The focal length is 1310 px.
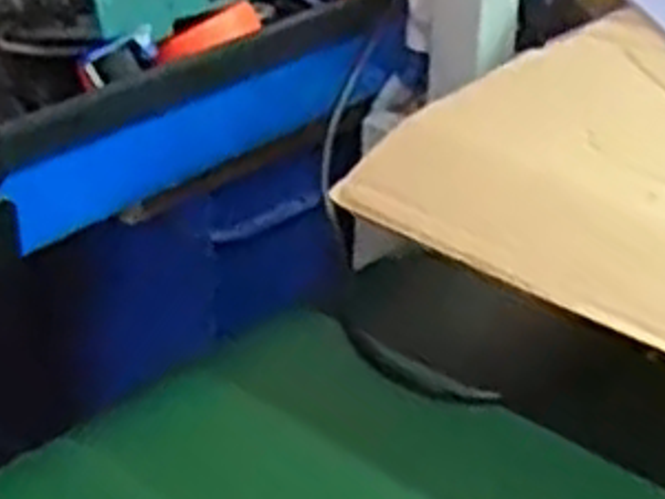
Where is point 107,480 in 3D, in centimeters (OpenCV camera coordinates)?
(-10.5, 10.7, 60.4)

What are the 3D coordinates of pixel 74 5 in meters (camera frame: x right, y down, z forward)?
(-0.153, -0.144, 0.769)

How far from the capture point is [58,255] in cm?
114.2

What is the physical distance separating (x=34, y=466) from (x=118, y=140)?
0.198 meters

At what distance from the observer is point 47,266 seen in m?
1.143

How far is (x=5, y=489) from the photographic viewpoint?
1.899ft

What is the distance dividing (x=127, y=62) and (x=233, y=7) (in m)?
0.086

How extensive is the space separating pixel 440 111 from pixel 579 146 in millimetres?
76

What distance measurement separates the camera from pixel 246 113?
784 millimetres

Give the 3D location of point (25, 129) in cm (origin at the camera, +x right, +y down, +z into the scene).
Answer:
(-15.7, -6.1, 66.2)

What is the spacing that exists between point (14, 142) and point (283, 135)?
21.9 centimetres

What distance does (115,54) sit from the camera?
0.710 m

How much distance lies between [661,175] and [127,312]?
443mm

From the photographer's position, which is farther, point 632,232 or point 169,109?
point 169,109

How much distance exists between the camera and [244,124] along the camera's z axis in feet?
2.586

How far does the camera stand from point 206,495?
0.619 m

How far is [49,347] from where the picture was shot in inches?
47.06

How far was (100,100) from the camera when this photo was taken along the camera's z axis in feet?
2.316

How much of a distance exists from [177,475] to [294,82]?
285 mm
